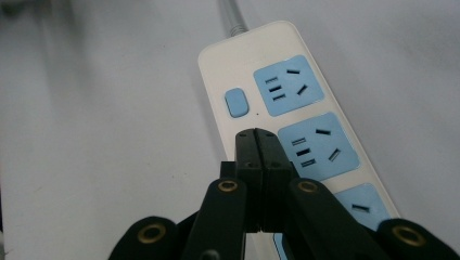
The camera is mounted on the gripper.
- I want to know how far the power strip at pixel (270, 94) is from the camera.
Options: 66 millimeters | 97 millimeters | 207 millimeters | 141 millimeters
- 141 millimeters
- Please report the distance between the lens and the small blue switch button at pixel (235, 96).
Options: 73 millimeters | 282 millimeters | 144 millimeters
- 144 millimeters
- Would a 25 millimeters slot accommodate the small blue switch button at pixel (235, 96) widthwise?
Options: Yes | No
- Yes
